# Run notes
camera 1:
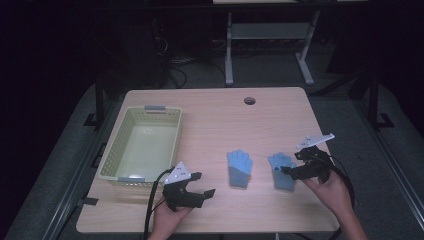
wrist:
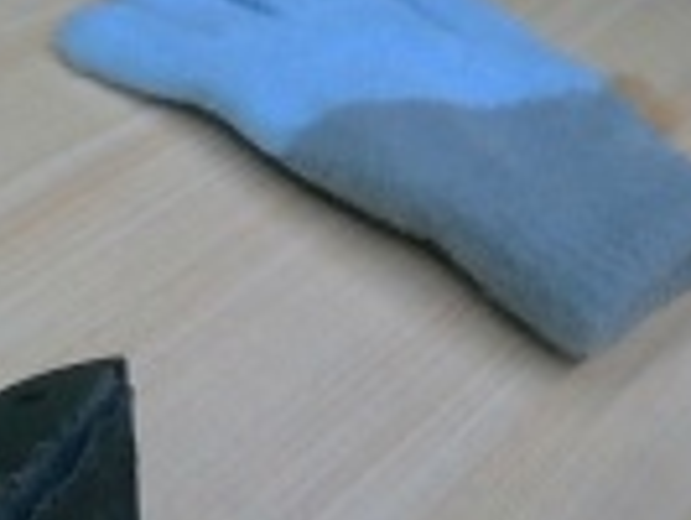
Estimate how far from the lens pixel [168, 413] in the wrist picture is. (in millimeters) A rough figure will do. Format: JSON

{"answer_mm": 170}

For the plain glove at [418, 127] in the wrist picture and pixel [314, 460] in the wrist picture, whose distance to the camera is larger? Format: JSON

{"answer": "plain glove at [418, 127] in the wrist picture"}

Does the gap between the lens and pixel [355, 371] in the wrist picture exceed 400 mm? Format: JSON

{"answer": false}

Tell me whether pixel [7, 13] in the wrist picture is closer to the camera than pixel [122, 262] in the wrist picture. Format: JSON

{"answer": false}

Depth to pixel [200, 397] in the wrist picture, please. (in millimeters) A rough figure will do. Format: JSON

{"answer_mm": 173}

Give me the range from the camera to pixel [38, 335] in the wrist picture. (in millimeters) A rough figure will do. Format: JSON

{"answer_mm": 177}

